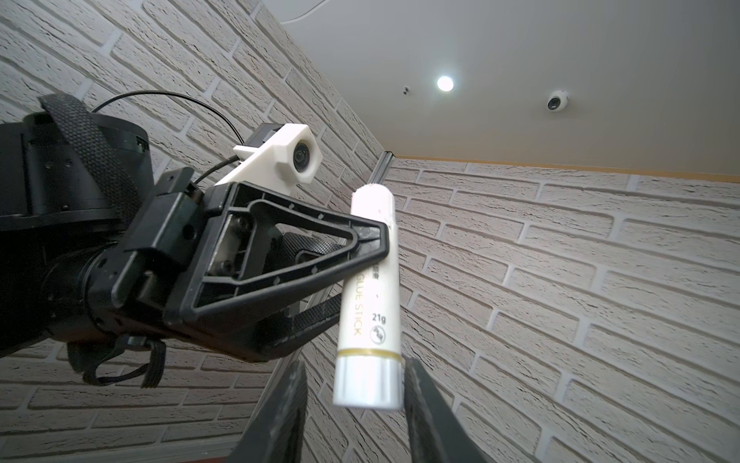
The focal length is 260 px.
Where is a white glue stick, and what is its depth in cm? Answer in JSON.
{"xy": [368, 375], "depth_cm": 8.9}
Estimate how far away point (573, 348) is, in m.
0.471
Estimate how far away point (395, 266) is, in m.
0.113
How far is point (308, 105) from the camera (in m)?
0.732
